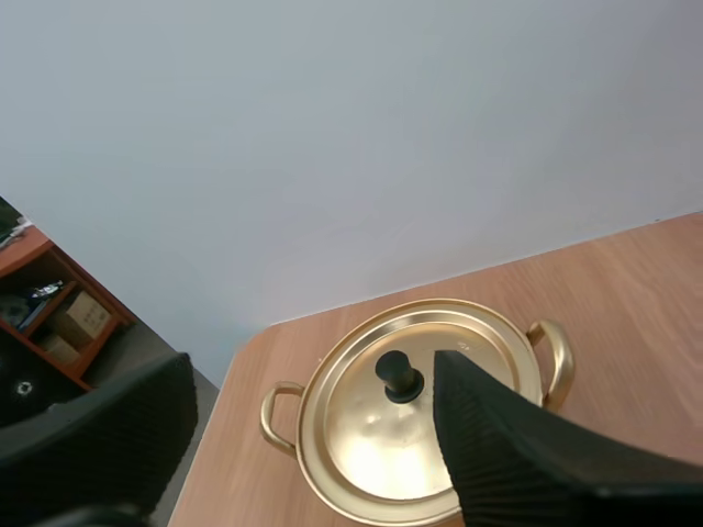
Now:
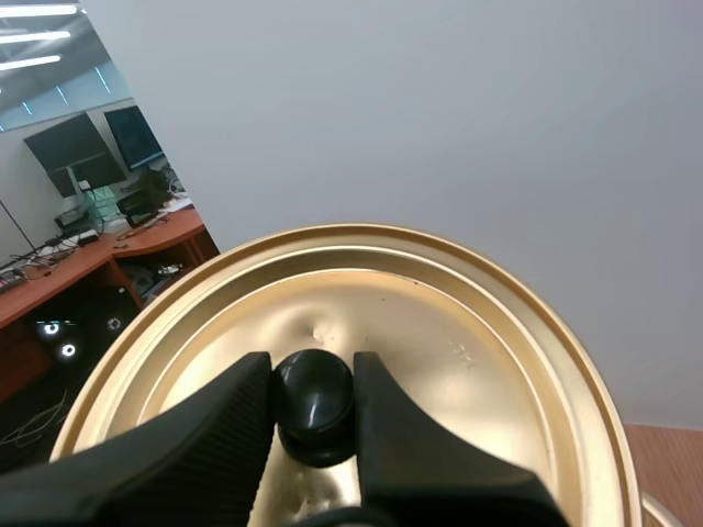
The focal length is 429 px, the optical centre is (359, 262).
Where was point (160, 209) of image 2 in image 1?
[15, 227]
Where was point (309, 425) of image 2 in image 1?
moved
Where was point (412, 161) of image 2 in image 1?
[172, 16]
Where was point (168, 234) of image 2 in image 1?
[27, 248]
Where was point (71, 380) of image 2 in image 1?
out of view
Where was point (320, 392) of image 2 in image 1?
moved
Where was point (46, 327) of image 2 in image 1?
out of view
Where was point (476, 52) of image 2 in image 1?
out of view
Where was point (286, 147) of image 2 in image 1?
[17, 32]
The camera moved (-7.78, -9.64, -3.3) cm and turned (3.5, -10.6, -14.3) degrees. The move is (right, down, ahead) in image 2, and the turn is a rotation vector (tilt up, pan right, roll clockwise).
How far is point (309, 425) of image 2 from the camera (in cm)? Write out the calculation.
In image 1: it moved, so can't triangulate
Depth by eye ≈ 10.5 cm
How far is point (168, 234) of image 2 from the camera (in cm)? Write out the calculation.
In image 1: (27, 248)
Lens distortion: small
With the camera's turn undone = (27, 248) rotated by (-3.5, 10.6, 14.3) degrees = (148, 211)
Shift in y = 211 − 234 = -23 px
Pixels from centre = 211 − 262 = -51 px
Depth = (focal length × move down − pixels from centre × move ahead) / shift = (429 × (-9.64) − (-51) × (-3.3)) / (-23) = (-4135.56 − 168.3) / (-23) = -4303.86 / (-23) = 187.1 cm
